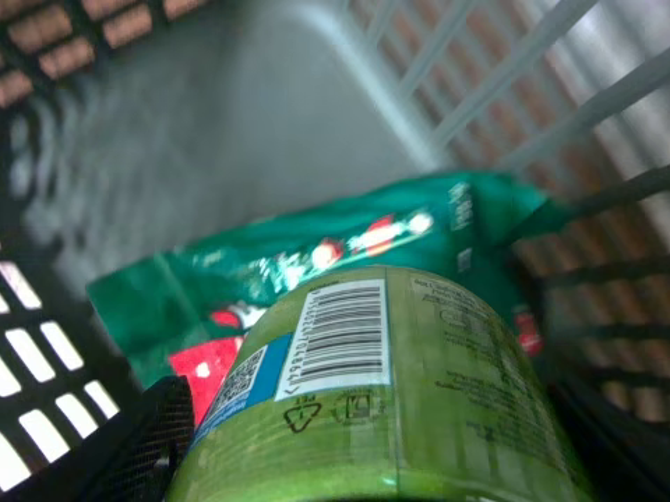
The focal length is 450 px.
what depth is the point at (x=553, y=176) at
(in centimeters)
21.0 centimeters
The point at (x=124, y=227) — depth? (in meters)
0.266 meters
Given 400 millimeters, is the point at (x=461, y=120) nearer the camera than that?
yes
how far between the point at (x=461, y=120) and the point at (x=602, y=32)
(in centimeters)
10.3 centimeters
